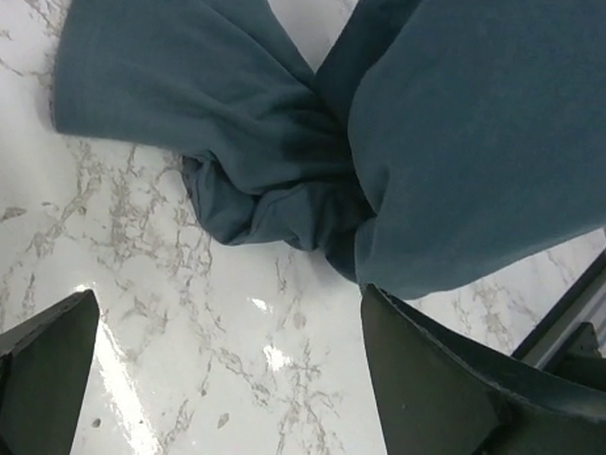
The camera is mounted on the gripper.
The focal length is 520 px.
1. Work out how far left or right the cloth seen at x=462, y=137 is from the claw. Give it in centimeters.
right 12.1 cm
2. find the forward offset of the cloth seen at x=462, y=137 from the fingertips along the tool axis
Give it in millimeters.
126 mm
